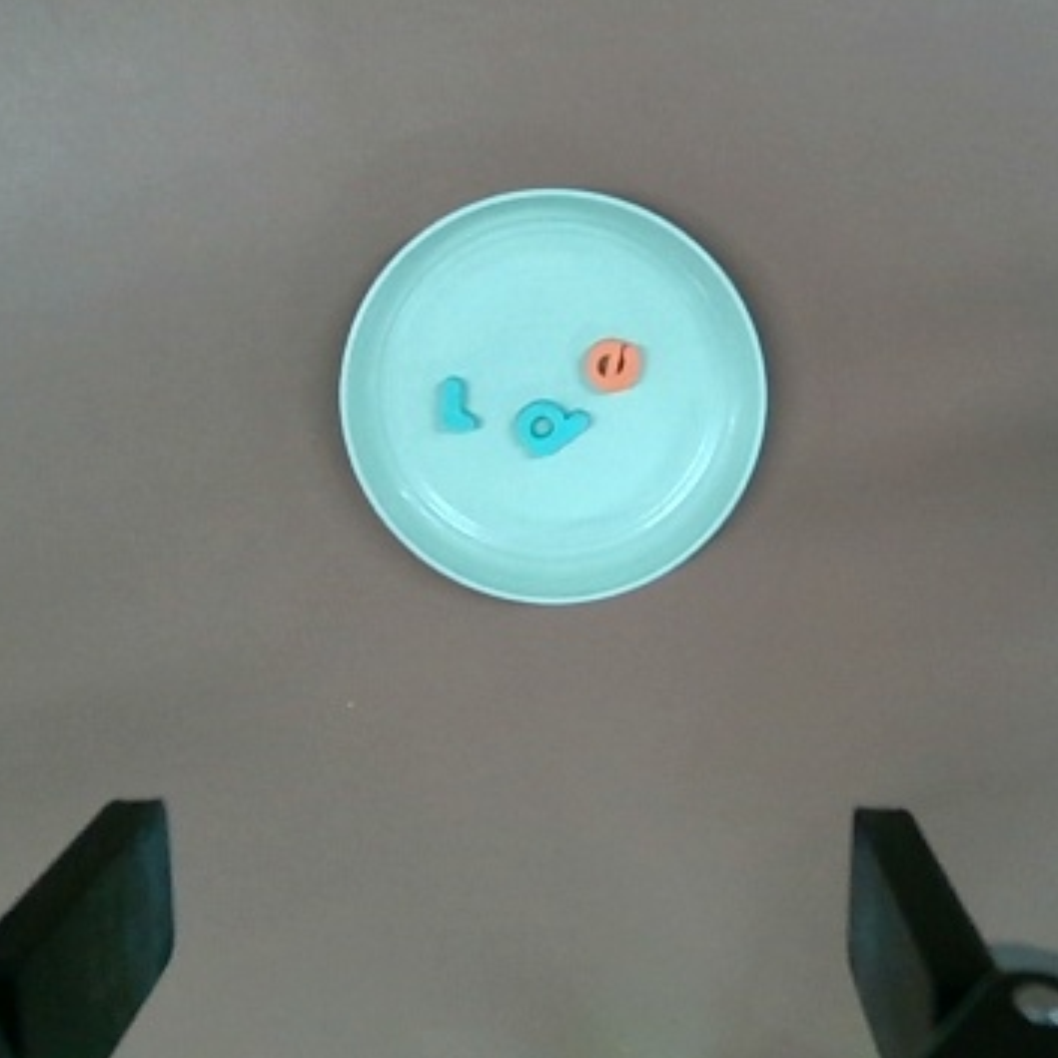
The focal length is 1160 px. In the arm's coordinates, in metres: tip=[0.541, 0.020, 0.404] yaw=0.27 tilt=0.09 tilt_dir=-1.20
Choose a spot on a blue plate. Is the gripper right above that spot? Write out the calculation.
Blue plate: at (540, 484)
Going straight down, the gripper lands at: (559, 366)
Gap right in the picture: about -0.010 m
Gap up in the picture: about -0.058 m
Picture right, in the arm's axes = (cos(yaw), sin(yaw)) = (cos(0.27), sin(0.27)) = (0.964, 0.267)
Picture up, in the arm's axes = (-sin(yaw), cos(yaw)) = (-0.267, 0.964)
Move = gap right * picture right + gap up * picture up = -0.010 * (0.964, 0.267) + (-0.058) * (-0.267, 0.964) = (0.006, -0.059) m
Target = tip + move = (0.541, 0.020) + (0.006, -0.059) = (0.547, -0.039) m
Length of the move = sqrt(0.006^2 + (-0.059)^2) = 0.059 m
Lined up (within 0.02 m)? 0.059 >= 0.02, so no
